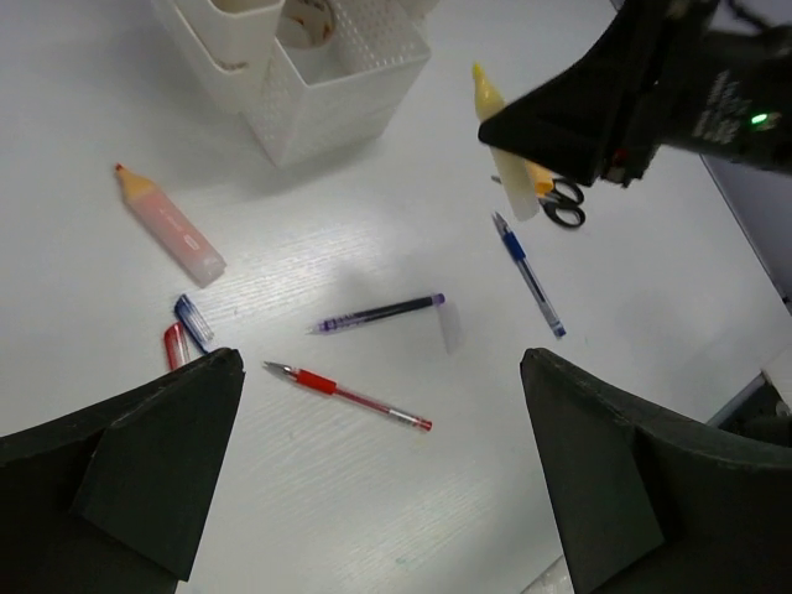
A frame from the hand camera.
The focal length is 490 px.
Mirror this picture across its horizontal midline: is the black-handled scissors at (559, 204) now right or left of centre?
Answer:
Right.
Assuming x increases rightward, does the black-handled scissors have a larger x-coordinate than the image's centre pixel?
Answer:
Yes.
